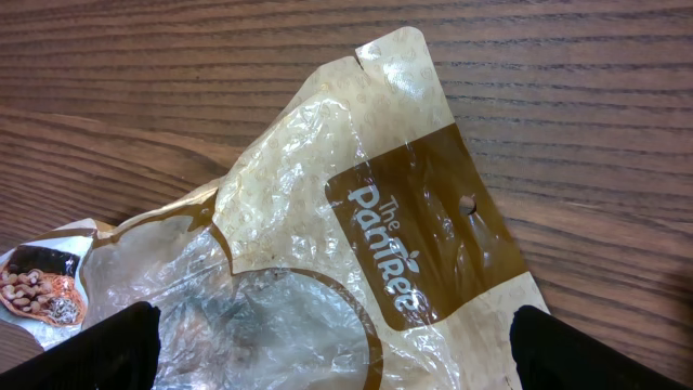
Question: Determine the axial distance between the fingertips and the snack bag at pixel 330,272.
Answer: Close to 5.2 centimetres.

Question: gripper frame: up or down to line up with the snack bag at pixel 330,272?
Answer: Move down.

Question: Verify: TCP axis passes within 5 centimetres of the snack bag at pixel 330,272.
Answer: yes

